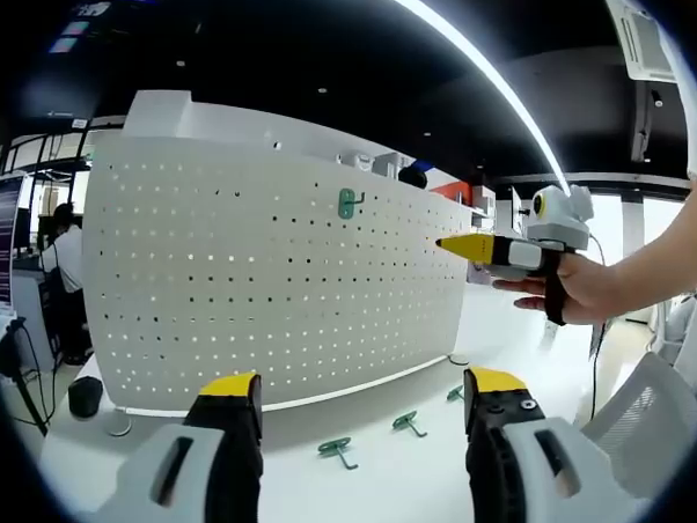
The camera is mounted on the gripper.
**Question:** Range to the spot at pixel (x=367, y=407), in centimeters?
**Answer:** 34.6

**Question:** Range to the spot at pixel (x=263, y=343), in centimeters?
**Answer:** 30.4

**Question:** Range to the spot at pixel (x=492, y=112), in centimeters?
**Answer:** 235.0

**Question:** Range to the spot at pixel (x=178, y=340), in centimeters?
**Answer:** 24.2

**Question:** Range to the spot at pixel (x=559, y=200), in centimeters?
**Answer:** 17.9

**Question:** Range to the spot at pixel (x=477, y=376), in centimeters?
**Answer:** 9.3

